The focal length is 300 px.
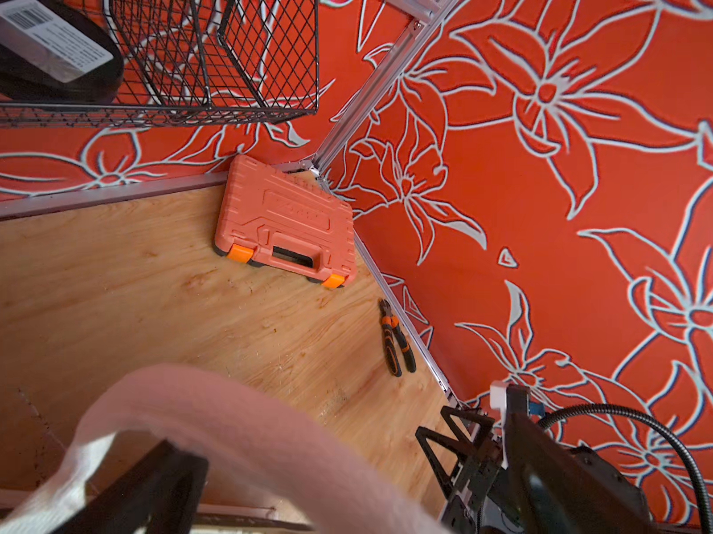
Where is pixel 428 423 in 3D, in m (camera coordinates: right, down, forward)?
(0.152, 0.313, 0.649)

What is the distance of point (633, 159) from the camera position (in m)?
0.447

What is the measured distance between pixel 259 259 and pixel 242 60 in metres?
0.276

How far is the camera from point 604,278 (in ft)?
1.709

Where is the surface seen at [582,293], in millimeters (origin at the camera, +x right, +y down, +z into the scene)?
(410, 45, 550)

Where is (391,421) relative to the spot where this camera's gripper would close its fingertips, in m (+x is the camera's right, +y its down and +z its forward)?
(0.068, 0.233, 0.495)

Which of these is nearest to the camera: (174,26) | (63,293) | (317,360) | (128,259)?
(174,26)

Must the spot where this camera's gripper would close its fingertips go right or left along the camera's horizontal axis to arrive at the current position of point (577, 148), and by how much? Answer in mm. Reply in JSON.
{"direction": "right", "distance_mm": 357}

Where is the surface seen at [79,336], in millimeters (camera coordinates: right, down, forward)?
(-333, 78, 360)

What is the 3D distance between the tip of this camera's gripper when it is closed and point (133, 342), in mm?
414

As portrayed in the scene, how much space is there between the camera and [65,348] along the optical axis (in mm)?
348

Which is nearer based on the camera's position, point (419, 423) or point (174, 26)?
point (174, 26)

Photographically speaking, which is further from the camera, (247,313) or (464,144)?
(464,144)

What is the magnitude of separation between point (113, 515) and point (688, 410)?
0.770 meters

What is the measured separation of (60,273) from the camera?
0.371 metres

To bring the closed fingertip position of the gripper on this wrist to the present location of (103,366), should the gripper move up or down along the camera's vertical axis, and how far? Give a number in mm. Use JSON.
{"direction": "down", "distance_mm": 64}

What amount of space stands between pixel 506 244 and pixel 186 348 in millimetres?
585

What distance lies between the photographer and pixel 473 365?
0.735m

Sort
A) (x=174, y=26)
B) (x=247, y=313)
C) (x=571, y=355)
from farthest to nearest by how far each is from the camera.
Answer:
(x=571, y=355) > (x=247, y=313) > (x=174, y=26)

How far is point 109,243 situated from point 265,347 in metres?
0.262

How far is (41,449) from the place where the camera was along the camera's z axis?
1.013 feet

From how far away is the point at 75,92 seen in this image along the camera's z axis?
19.1 centimetres

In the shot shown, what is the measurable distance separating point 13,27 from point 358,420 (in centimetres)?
58.4

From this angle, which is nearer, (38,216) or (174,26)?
(174,26)

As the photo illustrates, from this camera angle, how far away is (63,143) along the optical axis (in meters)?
0.364

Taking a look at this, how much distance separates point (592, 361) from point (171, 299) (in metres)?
0.740

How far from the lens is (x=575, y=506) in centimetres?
6.9
